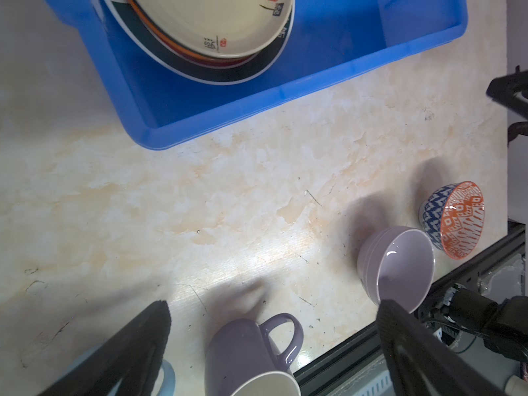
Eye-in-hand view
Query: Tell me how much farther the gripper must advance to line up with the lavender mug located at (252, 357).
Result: The lavender mug located at (252, 357): 0.065 metres.
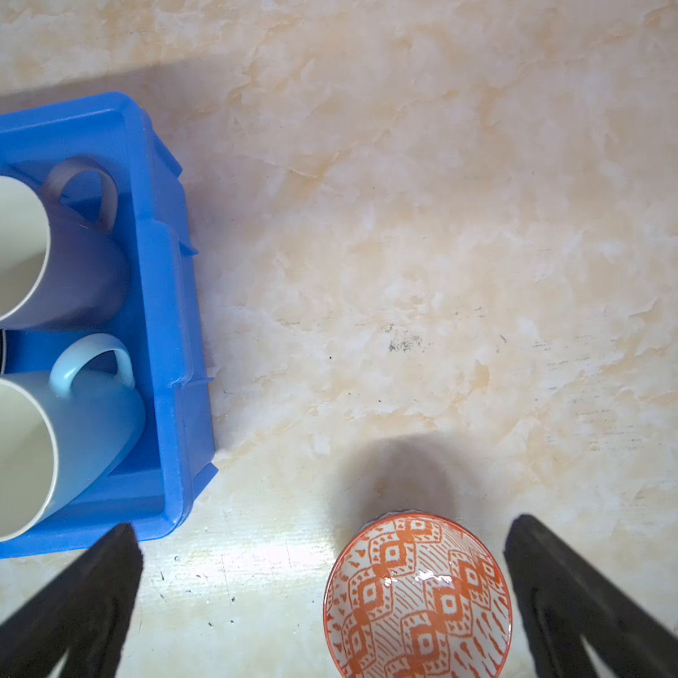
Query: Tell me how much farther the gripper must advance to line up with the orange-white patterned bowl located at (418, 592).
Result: The orange-white patterned bowl located at (418, 592): 0.106 metres.
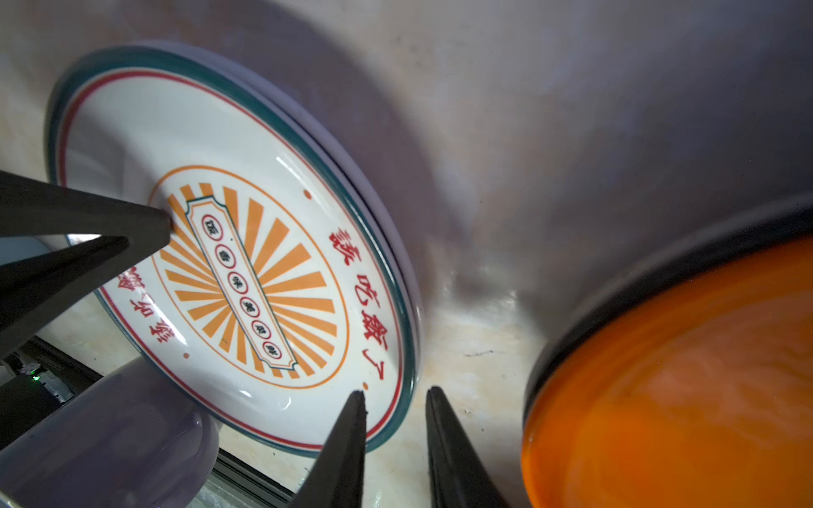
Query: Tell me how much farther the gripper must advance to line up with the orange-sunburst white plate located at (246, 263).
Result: The orange-sunburst white plate located at (246, 263): 0.048 metres.
